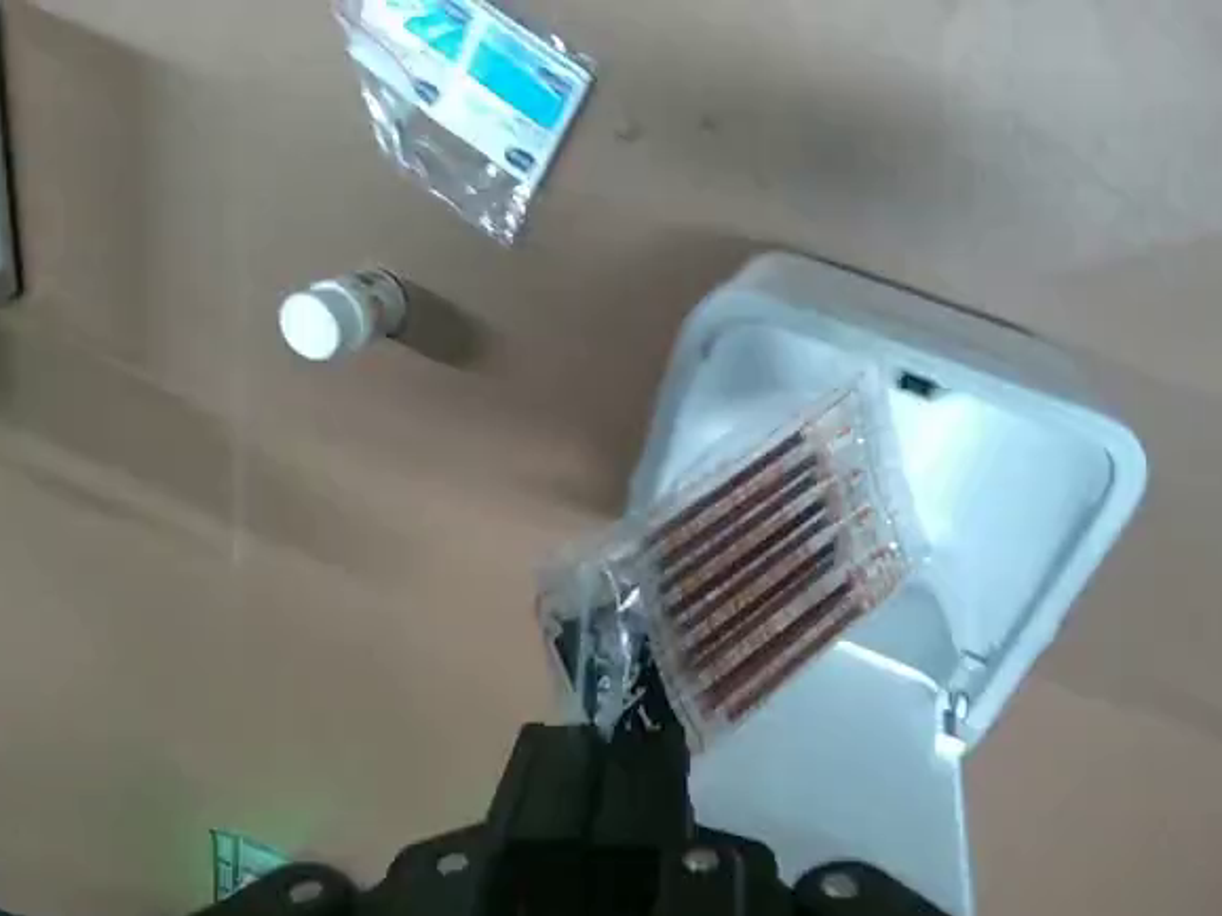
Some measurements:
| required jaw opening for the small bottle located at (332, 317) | 3.3cm |
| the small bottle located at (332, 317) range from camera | 34.9cm |
